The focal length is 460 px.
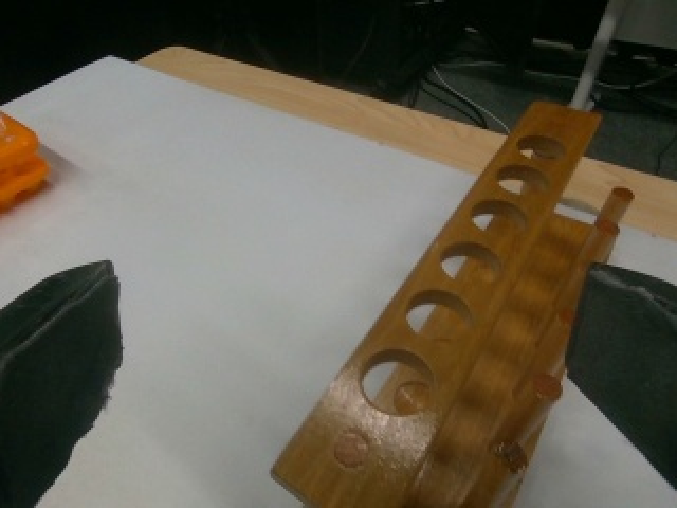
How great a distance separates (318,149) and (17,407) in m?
0.353

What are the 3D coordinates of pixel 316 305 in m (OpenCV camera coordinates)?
(-0.014, 0.031, 0.275)

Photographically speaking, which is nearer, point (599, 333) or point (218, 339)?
point (599, 333)

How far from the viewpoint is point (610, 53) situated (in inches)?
72.89

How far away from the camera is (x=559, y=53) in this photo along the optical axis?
1902 millimetres

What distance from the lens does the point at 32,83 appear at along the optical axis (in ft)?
3.342

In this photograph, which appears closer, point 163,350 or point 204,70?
point 163,350

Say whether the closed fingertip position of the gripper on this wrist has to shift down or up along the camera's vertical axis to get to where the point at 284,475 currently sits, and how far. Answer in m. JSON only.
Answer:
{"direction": "down", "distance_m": 0.055}

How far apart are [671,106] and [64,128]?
182.5 cm

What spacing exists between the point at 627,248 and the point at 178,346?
27.9 cm

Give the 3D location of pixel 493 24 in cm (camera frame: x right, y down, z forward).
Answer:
(56.0, -83.6, 172.3)

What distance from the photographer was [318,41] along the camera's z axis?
1525 mm

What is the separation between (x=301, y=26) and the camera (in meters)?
1.507

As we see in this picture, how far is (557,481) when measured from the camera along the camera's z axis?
0.676 feet

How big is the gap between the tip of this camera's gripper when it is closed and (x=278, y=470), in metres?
0.059

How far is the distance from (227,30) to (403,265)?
1.476 metres

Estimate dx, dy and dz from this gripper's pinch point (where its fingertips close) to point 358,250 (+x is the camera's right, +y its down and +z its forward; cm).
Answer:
(1.4, -0.8, 19.3)

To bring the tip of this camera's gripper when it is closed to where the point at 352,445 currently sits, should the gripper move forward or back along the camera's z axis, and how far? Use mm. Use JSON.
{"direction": "forward", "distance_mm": 20}

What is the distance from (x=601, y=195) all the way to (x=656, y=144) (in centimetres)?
135.7

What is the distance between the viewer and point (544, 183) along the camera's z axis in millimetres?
218

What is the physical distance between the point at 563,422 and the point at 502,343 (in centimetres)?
4.3

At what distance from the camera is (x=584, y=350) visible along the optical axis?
87mm

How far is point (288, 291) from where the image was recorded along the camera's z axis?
283mm

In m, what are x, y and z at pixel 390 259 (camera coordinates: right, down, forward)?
(0.032, 0.003, 0.300)

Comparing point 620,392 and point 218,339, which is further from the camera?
point 218,339

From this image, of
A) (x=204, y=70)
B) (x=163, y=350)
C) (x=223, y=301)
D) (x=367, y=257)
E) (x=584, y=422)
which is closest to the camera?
(x=584, y=422)

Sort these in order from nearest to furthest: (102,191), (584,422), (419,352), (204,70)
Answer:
(419,352), (584,422), (102,191), (204,70)
